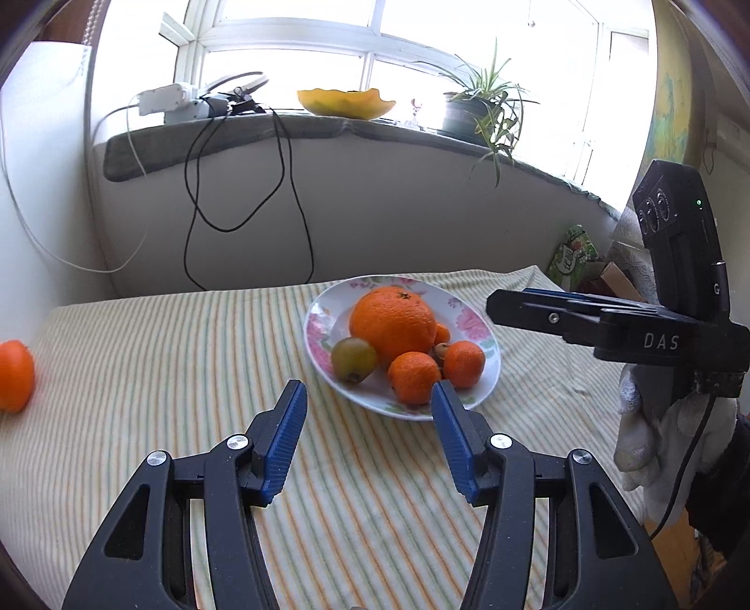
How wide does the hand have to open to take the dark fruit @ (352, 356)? 3.3 centimetres
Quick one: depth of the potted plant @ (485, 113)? 42.3 centimetres
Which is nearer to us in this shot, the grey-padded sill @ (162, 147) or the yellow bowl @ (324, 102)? the grey-padded sill
